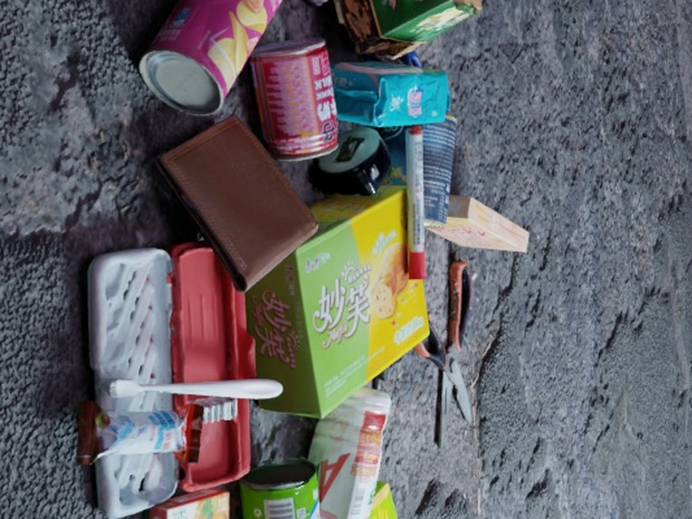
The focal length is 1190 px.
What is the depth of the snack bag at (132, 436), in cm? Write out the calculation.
Edges: (77, 433), (184, 423)
True span ≈ 7.8 cm
Apparent span = √((184 - 77)² + (433 - 423)²) = 107 px
Depth = focal length × true span / apparent span = 1190 × 7.8 / 107 = 86.7 cm
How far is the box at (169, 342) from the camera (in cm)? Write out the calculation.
Edges: (136, 248), (148, 508)
True span ≈ 20.2 cm
Apparent span = √((148 - 136)² + (508 - 248)²) = 260 px
Depth = focal length × true span / apparent span = 1190 × 20.2 / 260 = 92.5 cm
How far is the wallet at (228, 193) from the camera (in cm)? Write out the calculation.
Edges: (196, 135), (278, 264)
True span ≈ 12.2 cm
Apparent span = √((278 - 196)² + (264 - 135)²) = 153 px
Depth = focal length × true span / apparent span = 1190 × 12.2 / 153 = 94.9 cm
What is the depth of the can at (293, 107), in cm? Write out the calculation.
Edges: (286, 41), (307, 159)
True span ≈ 10.3 cm
Apparent span = √((307 - 286)² + (159 - 41)²) = 120 px
Depth = focal length × true span / apparent span = 1190 × 10.3 / 120 = 102.1 cm
